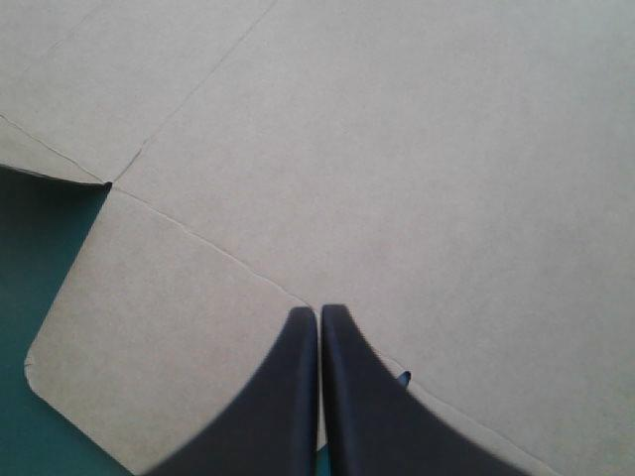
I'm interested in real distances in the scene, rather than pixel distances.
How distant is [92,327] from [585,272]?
0.242m

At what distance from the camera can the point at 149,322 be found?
23.8cm

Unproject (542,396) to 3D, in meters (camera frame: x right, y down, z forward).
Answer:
(0.101, 0.081, 0.220)

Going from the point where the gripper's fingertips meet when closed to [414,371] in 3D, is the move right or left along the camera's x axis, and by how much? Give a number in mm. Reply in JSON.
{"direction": "right", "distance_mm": 44}

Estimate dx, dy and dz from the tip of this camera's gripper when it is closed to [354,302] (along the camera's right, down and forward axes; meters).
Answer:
(0.018, 0.012, 0.119)

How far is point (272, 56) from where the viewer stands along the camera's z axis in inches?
11.88

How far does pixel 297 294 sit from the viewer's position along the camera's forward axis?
24.2 cm

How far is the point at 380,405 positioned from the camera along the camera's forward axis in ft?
0.246

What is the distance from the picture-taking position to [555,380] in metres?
0.223

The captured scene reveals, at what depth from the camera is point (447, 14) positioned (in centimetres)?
31.5

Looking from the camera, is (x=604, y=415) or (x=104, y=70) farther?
(x=104, y=70)

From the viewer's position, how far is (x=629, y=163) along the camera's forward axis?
0.267 metres

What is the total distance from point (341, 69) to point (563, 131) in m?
0.130

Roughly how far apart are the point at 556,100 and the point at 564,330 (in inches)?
5.22

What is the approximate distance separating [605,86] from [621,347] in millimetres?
150

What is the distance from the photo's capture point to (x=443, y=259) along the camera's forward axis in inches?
9.70

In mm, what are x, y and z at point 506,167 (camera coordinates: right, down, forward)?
(104, -25, 266)

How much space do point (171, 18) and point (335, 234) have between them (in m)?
0.182

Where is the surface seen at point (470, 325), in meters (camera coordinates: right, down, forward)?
(0.074, 0.053, 0.233)

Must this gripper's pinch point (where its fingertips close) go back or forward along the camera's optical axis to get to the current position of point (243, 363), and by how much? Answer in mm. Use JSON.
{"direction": "forward", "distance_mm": 111}

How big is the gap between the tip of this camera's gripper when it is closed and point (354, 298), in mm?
122

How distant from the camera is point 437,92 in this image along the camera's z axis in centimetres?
28.8

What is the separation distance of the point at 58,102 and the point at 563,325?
0.298 meters
